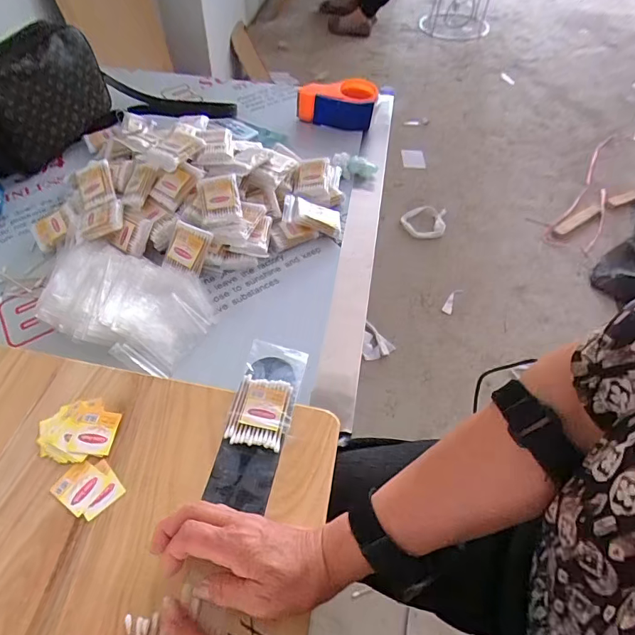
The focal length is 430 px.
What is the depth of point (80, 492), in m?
0.410
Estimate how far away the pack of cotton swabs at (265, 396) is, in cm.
47.3
